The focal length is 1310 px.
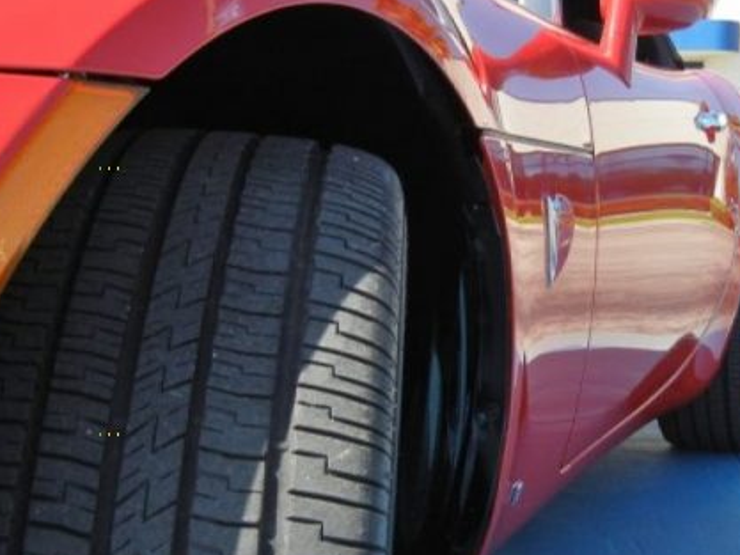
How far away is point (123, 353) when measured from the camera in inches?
46.2

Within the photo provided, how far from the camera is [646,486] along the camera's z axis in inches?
137

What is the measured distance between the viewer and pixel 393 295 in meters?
1.28

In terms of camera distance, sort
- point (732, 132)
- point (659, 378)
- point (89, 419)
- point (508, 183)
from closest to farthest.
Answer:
1. point (89, 419)
2. point (508, 183)
3. point (659, 378)
4. point (732, 132)

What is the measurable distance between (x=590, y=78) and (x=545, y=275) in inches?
18.5

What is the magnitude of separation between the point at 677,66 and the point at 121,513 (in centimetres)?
268

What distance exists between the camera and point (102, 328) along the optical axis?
3.88 ft

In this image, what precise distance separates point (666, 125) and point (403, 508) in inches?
45.0

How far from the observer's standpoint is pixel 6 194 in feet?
3.06

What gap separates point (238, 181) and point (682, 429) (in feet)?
9.06

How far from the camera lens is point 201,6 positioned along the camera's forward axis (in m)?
1.08

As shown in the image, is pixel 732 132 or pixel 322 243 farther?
pixel 732 132

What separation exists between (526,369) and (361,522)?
648 mm

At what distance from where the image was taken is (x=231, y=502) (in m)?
1.12

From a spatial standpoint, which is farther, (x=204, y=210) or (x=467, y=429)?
(x=467, y=429)

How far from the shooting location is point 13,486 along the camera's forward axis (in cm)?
113

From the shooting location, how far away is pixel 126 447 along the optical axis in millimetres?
1136

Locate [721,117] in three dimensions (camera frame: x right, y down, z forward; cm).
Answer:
(84, -38, 311)

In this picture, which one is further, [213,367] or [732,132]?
[732,132]

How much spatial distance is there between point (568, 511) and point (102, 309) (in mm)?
2250

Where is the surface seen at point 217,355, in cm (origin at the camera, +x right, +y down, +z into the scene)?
(-13, 7, 117)

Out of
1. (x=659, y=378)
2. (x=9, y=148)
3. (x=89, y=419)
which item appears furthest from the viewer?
(x=659, y=378)

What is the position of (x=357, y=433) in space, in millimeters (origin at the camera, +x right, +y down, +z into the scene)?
(-11, 141, 1180)
